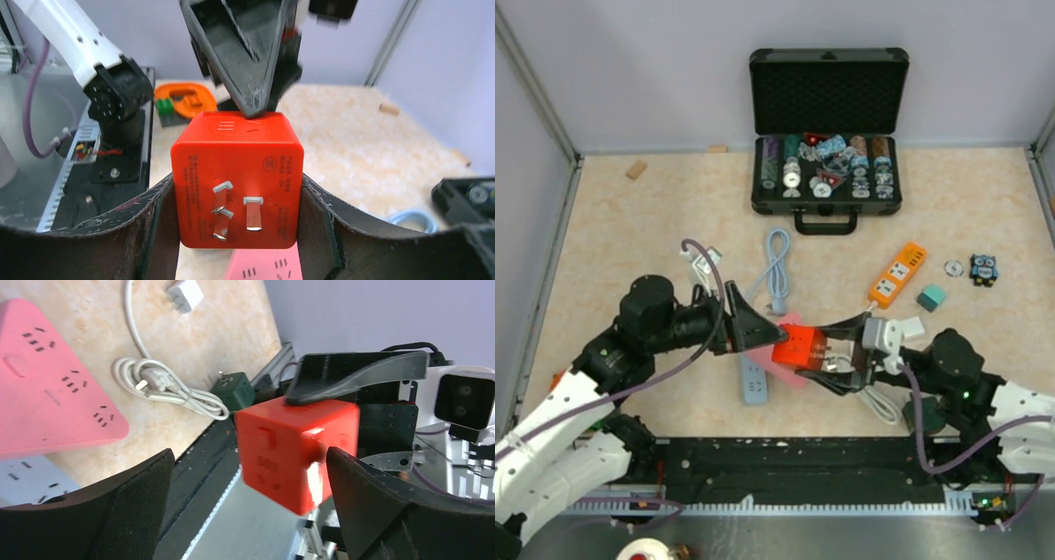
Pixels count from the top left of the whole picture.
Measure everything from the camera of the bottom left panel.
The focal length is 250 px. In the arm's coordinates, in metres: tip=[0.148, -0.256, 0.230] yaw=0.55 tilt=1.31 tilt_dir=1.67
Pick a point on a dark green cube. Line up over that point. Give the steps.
Dark green cube: at (231, 390)
Going straight down, the gripper lands at: (73, 457)
Offset right in the image ≈ 0.207 m
Offset up in the image ≈ 0.120 m
Image right, in the arm's axes = (cos(yaw), sin(yaw)) = (cos(0.55), sin(0.55)) = (0.853, 0.523)
Image up, in the arm's axes = (-sin(yaw), cos(yaw)) = (-0.523, 0.853)
Move = offset right × image right + offset up × image up = 0.207 × (0.853, 0.523) + 0.120 × (-0.523, 0.853) = (0.114, 0.211) m
Goal = tip + move = (0.148, -0.256) + (0.114, 0.211) = (0.262, -0.045) m
Distance to move = √(0.114² + 0.211²) = 0.240 m
Lined up already (within 0.02 m)? 0.240 ≥ 0.02, so no
